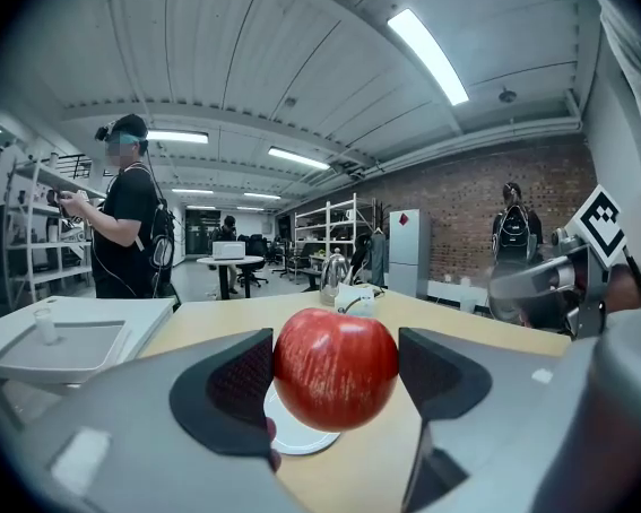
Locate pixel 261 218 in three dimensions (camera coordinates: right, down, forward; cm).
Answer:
(-199.7, -126.8, 557.6)

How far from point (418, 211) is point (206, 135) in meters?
3.281

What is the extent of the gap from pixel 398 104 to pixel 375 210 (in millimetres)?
2146

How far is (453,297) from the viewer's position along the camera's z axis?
2.274 meters

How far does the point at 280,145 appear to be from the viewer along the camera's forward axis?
286.8cm

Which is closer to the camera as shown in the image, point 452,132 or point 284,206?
point 452,132

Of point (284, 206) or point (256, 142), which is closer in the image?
point (256, 142)

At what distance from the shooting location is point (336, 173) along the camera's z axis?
360.6cm

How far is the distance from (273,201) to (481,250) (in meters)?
5.599

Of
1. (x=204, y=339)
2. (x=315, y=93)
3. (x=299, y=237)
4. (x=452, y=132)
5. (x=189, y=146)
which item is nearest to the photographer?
(x=204, y=339)

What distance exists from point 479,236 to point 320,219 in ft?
13.077

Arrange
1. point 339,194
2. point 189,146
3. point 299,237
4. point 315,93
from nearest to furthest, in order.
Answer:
point 315,93, point 189,146, point 339,194, point 299,237

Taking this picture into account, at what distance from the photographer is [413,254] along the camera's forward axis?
7.648ft

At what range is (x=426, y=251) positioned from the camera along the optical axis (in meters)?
2.471

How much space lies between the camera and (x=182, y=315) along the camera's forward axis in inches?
20.65

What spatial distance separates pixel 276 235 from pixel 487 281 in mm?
5365

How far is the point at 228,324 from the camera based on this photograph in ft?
1.678

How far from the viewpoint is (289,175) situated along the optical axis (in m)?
4.300

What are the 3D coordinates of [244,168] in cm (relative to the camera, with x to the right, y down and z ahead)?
(-186.5, -210.1, 370.5)

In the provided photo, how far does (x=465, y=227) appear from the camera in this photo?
2093 mm

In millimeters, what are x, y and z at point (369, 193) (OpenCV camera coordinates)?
(1107, -1446, 3667)

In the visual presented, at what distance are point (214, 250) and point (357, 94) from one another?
2774 millimetres
